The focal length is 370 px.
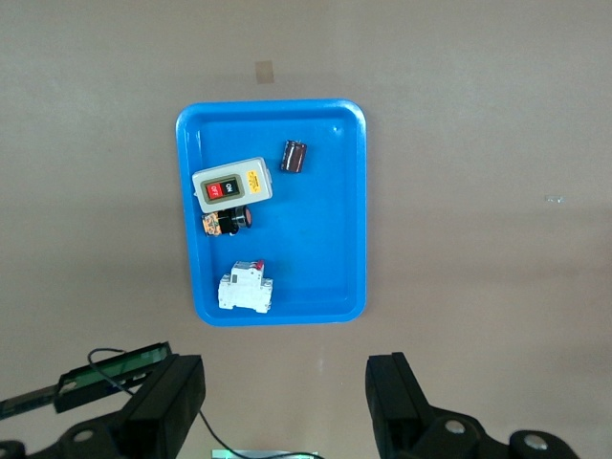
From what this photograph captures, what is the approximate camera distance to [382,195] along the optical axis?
564 millimetres

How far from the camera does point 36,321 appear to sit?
601mm

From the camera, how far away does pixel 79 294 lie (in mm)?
591

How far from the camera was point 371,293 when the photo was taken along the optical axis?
0.601 m

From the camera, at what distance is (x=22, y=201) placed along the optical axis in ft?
1.819

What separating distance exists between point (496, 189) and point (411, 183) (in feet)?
0.437

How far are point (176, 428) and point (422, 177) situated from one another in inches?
19.99

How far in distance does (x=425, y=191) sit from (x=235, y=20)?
36.3 centimetres

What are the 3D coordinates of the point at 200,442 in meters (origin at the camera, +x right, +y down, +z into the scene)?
(-0.196, 0.377, 0.663)

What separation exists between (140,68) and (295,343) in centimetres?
47.9

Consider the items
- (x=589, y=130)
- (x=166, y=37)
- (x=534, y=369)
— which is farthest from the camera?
(x=534, y=369)

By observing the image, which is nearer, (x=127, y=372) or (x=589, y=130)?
(x=127, y=372)

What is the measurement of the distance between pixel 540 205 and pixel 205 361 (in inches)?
23.60

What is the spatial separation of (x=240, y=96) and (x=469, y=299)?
47.9 centimetres

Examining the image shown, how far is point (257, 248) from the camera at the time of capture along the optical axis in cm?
57.9

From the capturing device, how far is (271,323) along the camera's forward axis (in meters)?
0.578

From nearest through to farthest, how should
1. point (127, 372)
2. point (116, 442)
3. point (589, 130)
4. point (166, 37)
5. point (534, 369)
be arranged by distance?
point (116, 442) < point (127, 372) < point (166, 37) < point (589, 130) < point (534, 369)

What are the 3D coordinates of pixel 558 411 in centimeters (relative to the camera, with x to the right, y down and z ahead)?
(45.1, 32.1, 66.3)

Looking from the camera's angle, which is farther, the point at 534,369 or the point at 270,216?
the point at 534,369

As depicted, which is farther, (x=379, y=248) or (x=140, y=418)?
(x=379, y=248)

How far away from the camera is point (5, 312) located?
59.6 cm

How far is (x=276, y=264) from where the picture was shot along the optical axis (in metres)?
0.587

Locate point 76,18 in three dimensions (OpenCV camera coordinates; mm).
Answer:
(-316, -291, 498)
